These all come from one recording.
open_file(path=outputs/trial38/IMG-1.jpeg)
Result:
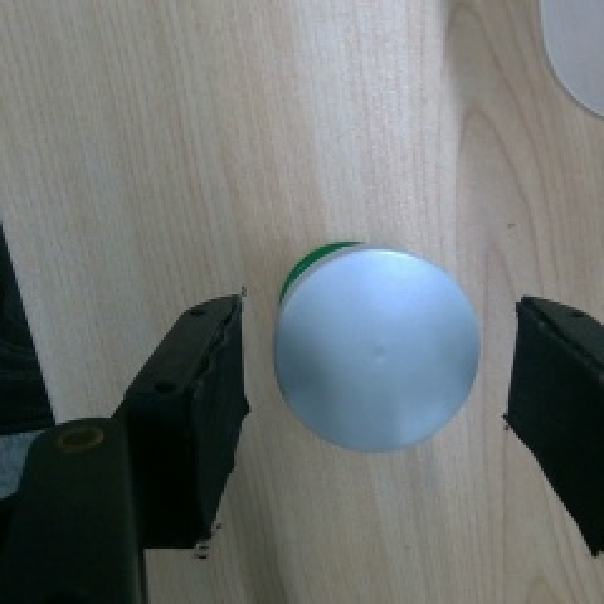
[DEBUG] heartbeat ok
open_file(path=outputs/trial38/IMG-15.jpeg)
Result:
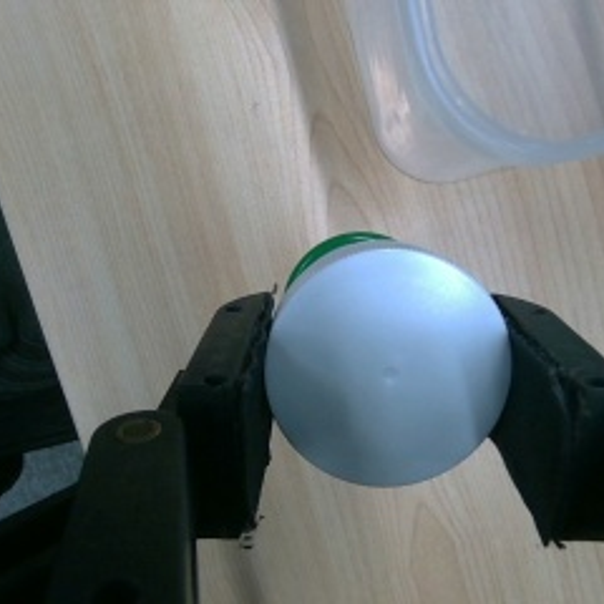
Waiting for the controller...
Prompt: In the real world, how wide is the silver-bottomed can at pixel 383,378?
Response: Somewhere near 4.0cm.

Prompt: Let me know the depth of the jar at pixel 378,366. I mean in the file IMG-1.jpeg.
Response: Its depth is about 8.8cm.

